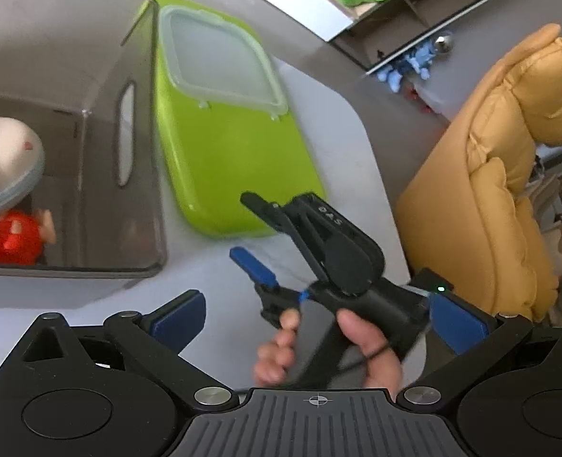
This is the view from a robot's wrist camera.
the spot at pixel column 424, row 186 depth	0.97 meters
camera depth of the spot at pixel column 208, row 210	0.36 meters
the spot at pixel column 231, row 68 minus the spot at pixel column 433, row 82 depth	-2.02 meters
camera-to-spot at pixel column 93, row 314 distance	0.27 meters
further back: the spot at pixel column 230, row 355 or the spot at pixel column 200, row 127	the spot at pixel column 200, row 127
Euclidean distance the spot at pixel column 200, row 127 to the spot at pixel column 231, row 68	0.14 meters
